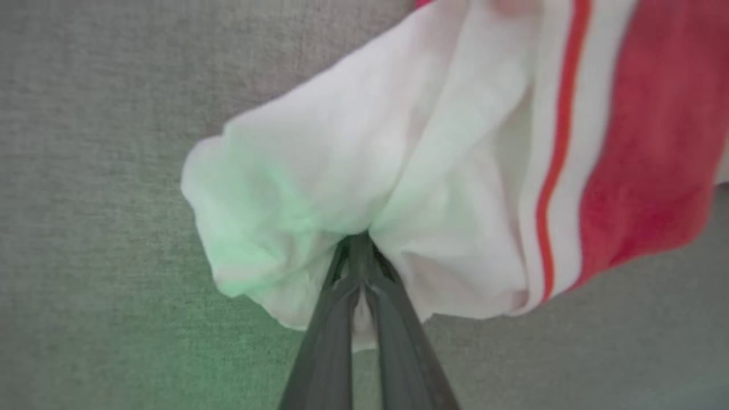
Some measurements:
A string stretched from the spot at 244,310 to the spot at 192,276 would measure 1.8 cm.
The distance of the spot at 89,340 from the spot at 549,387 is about 17.5 cm.
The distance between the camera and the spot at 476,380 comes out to 11.2 cm.
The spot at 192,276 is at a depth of 8.0 cm.
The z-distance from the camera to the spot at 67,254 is 7.3 cm.
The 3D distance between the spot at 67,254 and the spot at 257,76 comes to 7.2 cm.
